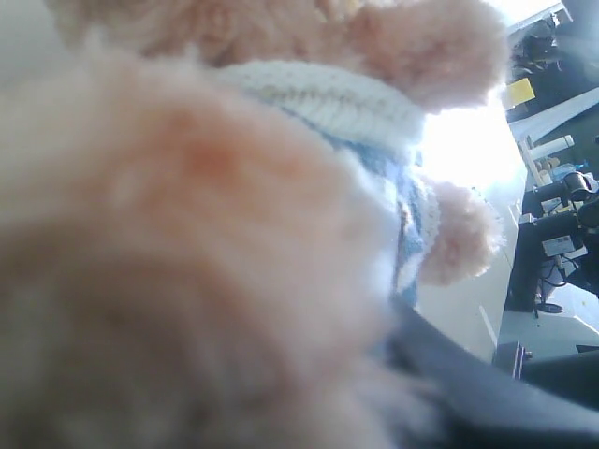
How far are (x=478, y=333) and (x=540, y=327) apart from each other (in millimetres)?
847

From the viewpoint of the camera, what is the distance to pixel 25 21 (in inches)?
7.05

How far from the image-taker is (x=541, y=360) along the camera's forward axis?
0.513m

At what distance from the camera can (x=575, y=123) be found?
263.6 centimetres

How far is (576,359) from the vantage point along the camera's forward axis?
1.618ft

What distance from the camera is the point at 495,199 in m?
0.931

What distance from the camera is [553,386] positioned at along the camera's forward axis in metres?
0.472

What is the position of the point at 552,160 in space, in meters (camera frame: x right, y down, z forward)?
(1.359, -0.231, 2.482)

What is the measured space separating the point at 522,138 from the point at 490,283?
2.312 meters

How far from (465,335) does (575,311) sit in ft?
2.978

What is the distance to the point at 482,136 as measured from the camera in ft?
3.661

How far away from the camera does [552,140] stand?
7.901ft

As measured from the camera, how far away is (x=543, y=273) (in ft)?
3.666

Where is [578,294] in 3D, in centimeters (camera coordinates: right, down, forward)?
(75.5, 24.3, 125.1)

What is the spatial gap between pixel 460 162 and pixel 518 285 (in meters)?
0.526

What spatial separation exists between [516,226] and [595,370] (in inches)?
23.86

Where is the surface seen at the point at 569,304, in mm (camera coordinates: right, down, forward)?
(695, 258, 1191)

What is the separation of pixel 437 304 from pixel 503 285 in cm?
31.6
